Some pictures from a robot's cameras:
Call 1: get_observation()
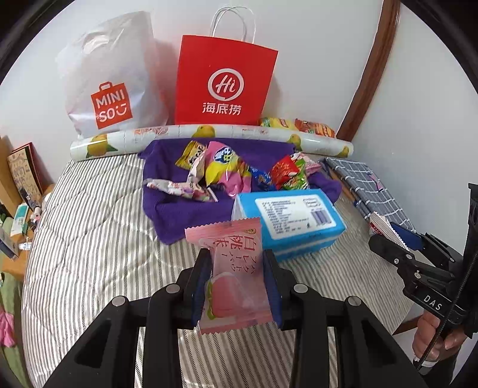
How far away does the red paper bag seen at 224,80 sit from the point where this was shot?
35.0 centimeters from the camera.
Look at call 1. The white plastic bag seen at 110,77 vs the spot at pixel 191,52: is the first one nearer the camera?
yes
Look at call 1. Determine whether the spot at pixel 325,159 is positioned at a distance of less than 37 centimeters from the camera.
no
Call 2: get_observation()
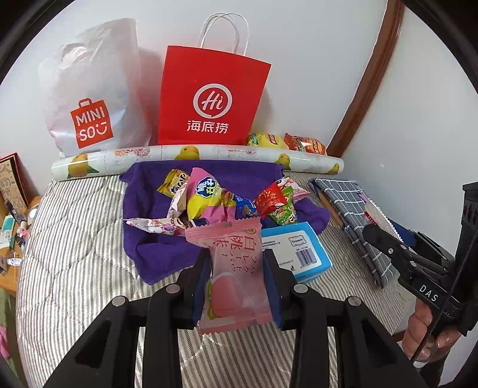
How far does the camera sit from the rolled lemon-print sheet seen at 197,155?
About 37.5 centimeters from the camera.
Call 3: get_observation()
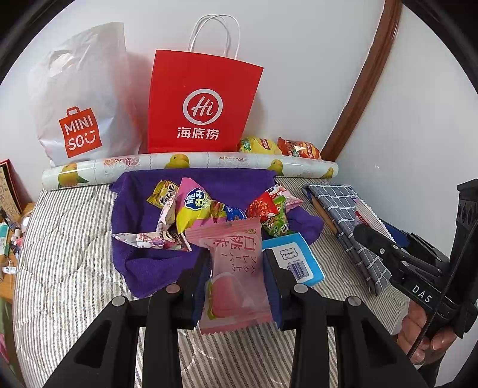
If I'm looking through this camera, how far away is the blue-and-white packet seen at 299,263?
The blue-and-white packet seen at 299,263 sits about 24.2 centimeters away.
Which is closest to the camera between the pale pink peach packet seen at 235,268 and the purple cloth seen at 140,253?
The pale pink peach packet, it seems.
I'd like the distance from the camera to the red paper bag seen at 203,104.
Approximately 33.5 centimeters.
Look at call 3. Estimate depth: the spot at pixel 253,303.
Approximately 10.3 centimeters.
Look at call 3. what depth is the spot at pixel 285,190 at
I'd say 35.4 centimeters.
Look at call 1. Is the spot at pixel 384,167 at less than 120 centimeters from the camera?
yes
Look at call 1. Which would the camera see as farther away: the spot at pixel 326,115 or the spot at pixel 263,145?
My answer is the spot at pixel 326,115.
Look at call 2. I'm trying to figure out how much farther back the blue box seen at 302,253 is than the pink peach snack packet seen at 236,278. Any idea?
The blue box seen at 302,253 is farther by 13.2 centimeters.
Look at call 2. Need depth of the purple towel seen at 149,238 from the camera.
Close to 23.0 centimeters.
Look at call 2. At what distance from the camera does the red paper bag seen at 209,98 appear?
It's about 34.1 centimeters away.
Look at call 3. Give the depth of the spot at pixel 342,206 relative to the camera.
Somewhere near 44.9 centimeters.
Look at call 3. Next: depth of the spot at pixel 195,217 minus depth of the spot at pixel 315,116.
-32.1 centimeters.
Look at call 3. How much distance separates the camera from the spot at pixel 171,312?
Close to 6.2 centimeters.
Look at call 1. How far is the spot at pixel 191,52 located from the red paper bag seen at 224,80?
Best guess: 10.7 centimeters.
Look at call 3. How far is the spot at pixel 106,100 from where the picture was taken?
22.6 centimeters or so.
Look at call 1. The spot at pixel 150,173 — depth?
About 26.6 centimeters.
